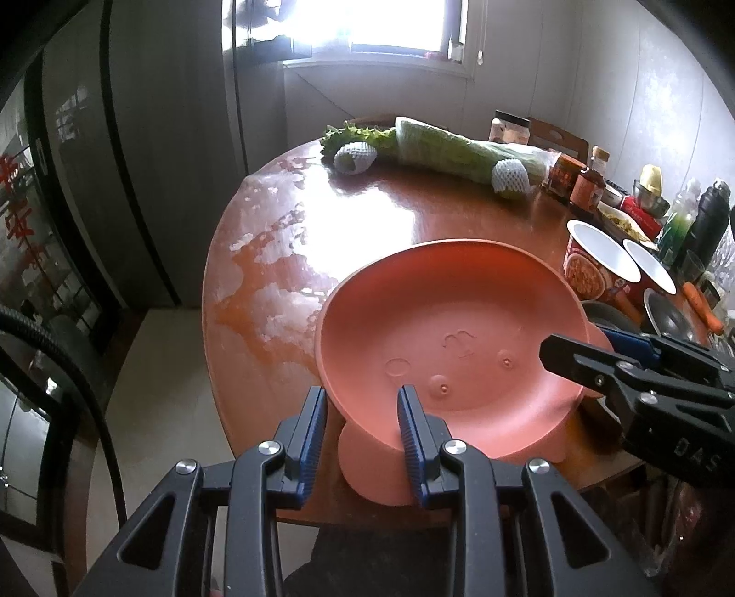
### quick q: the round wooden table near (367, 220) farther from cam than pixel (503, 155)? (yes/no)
No.

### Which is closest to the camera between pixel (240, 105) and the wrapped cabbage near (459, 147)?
wrapped cabbage near (459, 147)

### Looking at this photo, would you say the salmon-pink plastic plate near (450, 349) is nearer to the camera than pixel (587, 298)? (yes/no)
Yes.

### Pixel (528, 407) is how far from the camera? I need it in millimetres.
127

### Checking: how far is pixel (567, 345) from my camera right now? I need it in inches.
4.2

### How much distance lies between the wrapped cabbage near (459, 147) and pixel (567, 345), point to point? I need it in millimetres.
400

